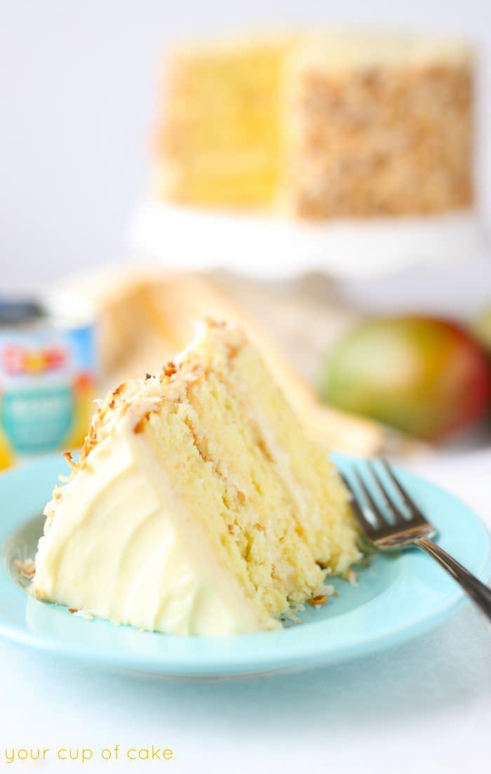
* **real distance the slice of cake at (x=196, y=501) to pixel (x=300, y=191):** 458 millimeters.
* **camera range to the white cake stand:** 935 millimeters.
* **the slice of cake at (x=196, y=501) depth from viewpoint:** 562 millimeters.
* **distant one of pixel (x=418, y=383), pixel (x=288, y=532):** Pixel (x=418, y=383).
